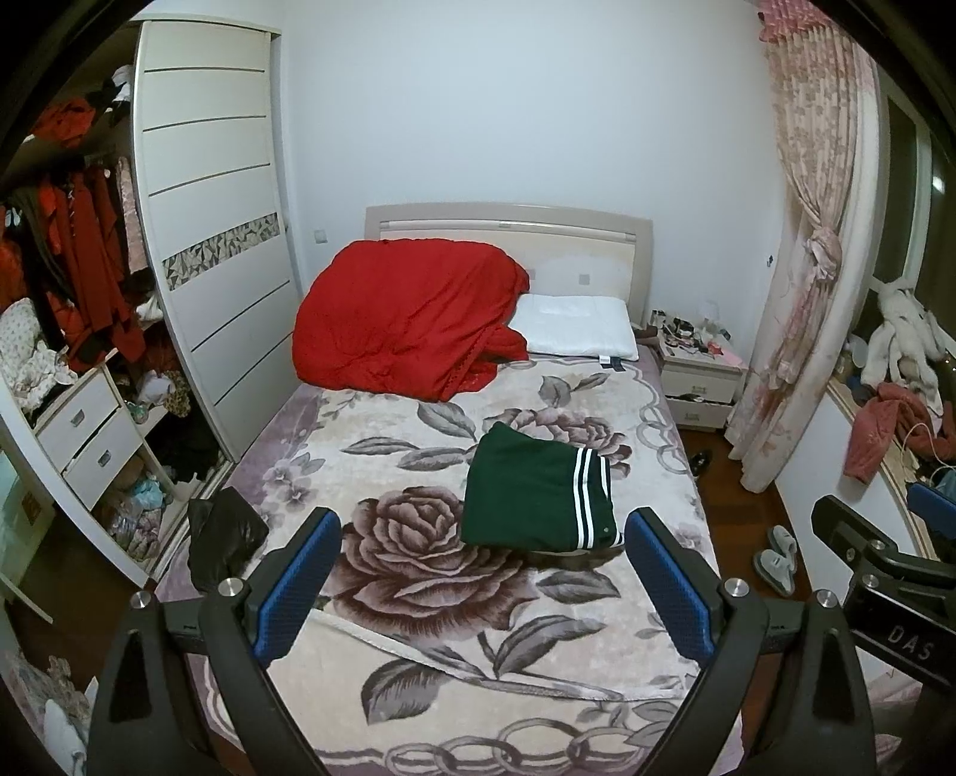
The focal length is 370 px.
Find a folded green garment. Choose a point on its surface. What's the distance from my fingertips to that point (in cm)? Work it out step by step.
Where the fingertips would meet: pixel (485, 503), depth ≈ 13.1 cm
Folded green garment: pixel (538, 499), depth ≈ 80.7 cm
Ahead = object depth - fingertip depth = 80.7 - 13.1 = 67.6 cm
Right of the fingertips ≈ 11.8 cm
Down from the fingertips ≈ 17.2 cm
Straight-line distance = √(ahead² + right² + down²) = √(67.6² + 11.8² + 17.2²) = 70.7 cm
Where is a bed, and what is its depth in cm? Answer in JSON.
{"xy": [419, 597], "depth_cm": 70.1}
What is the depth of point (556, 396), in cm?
129.2
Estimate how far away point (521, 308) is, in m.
1.609
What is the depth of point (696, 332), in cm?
170.0
